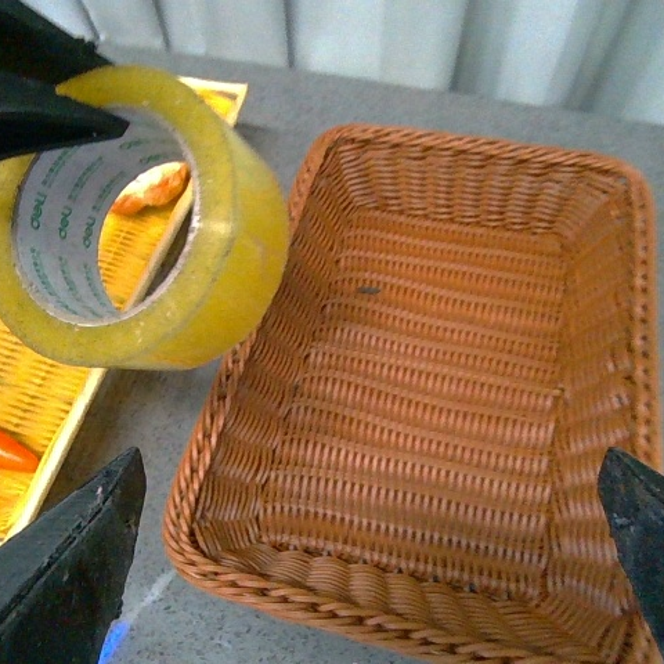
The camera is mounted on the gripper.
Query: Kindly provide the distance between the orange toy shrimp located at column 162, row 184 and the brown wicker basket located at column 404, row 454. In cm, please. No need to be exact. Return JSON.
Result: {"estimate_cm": 28}
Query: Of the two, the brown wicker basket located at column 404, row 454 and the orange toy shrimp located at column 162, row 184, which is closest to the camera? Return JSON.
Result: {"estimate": "brown wicker basket"}
